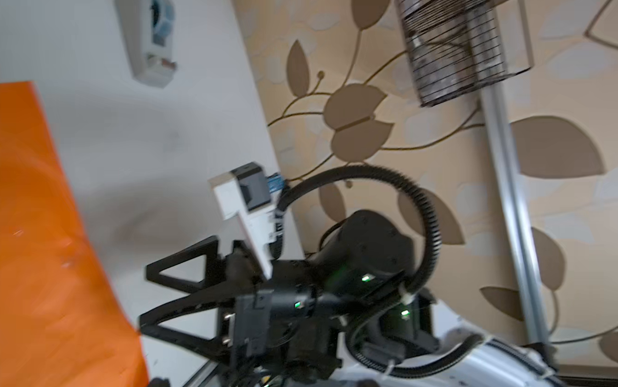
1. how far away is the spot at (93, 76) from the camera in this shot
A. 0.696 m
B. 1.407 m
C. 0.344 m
C
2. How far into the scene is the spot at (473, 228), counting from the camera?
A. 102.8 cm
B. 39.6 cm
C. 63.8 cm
C
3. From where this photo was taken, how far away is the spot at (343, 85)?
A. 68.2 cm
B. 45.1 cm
A
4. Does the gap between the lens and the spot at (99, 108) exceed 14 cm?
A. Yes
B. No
A
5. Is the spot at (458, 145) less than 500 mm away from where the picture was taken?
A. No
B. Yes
A
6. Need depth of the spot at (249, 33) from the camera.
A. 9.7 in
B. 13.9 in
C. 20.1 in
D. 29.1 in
D
